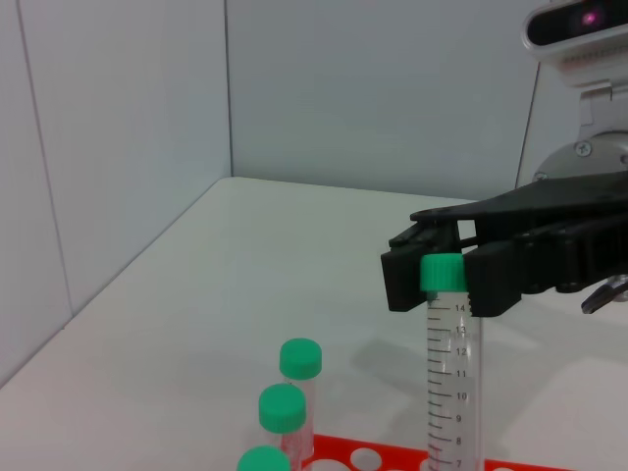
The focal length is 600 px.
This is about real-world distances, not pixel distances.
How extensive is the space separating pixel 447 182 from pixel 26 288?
1.716ft

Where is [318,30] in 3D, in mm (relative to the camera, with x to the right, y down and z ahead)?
(13, -250, 726)

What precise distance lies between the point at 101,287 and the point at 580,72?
1.419 ft

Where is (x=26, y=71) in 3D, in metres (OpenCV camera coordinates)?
(-0.193, -0.115, 0.415)

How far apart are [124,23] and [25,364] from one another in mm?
296

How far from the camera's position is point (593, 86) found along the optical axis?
0.304 metres

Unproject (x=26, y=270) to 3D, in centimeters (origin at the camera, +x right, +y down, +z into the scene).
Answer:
(-20.8, 2.4, 44.7)

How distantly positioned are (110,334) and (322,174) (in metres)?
0.400

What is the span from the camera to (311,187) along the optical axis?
31.35 inches

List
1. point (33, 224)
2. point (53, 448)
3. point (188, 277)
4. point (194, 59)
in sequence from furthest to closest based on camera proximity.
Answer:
1. point (194, 59)
2. point (188, 277)
3. point (33, 224)
4. point (53, 448)

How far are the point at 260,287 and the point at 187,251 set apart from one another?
103 millimetres

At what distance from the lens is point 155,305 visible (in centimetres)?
53.3

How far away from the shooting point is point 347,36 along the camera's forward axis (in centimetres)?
72.1

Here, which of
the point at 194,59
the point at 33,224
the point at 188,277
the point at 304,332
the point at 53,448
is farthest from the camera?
the point at 194,59

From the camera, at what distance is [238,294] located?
21.79 inches

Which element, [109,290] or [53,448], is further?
[109,290]

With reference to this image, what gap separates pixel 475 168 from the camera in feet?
2.499

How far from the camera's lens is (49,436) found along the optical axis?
395 mm

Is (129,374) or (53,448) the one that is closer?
(53,448)

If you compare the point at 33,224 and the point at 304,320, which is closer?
the point at 33,224

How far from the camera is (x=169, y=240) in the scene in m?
0.644

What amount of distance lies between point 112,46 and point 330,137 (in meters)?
0.336

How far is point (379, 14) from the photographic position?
2.306 feet
